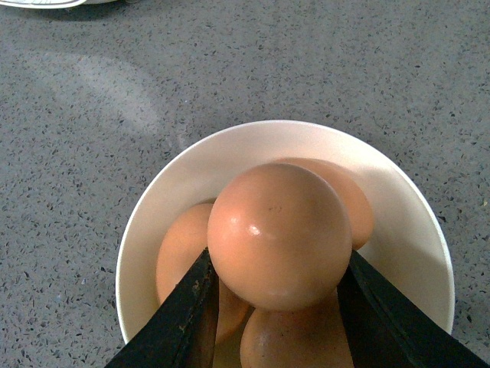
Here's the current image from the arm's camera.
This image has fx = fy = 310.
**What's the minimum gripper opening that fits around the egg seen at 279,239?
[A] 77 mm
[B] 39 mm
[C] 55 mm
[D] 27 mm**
B

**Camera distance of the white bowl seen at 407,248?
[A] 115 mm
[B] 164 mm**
A

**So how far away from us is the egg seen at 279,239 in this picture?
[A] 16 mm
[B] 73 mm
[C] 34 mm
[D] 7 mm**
B

